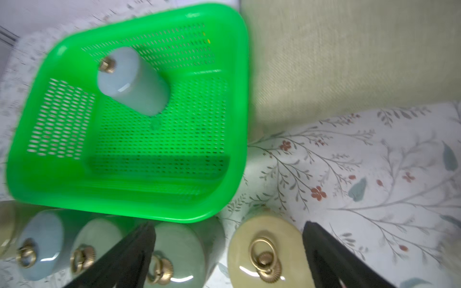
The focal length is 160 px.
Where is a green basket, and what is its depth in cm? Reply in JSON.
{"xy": [95, 157], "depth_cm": 33.6}
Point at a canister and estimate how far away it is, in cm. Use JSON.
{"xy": [47, 237], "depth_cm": 21.2}
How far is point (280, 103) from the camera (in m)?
0.179
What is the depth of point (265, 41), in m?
0.191
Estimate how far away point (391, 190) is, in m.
0.209
